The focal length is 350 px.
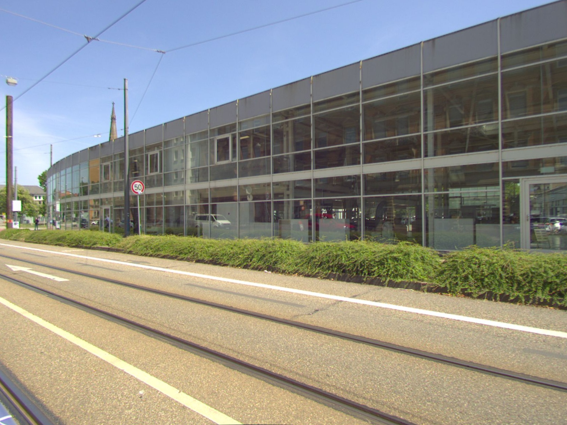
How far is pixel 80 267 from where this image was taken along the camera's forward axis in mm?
10469

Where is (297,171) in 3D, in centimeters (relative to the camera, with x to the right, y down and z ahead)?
(60, -174, 1550)

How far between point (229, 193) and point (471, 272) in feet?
46.4

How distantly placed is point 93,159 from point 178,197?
34.2 feet

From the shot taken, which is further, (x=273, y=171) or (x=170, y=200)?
(x=170, y=200)

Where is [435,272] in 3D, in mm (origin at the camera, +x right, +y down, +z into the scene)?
(3181, 1223, 7721)

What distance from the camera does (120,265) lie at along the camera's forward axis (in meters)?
11.0

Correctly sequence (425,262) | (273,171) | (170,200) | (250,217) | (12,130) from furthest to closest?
(12,130)
(170,200)
(250,217)
(273,171)
(425,262)

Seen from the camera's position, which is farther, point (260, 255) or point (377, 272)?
point (260, 255)

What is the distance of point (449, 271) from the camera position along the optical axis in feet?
24.0

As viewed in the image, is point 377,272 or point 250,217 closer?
point 377,272

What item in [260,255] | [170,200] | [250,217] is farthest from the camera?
[170,200]

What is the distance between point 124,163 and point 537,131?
27600 millimetres

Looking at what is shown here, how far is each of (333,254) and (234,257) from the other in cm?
327

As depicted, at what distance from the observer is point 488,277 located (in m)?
6.85

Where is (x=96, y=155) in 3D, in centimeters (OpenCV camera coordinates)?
(-1489, -440, 2700)

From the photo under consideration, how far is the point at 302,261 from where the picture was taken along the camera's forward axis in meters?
9.32

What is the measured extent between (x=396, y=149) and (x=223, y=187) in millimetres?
15185

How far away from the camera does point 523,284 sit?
648cm

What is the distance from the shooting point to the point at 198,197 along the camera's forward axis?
68.3ft

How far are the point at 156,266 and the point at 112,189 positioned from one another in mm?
17162

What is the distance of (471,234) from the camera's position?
12236 mm

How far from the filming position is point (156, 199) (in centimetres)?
2376
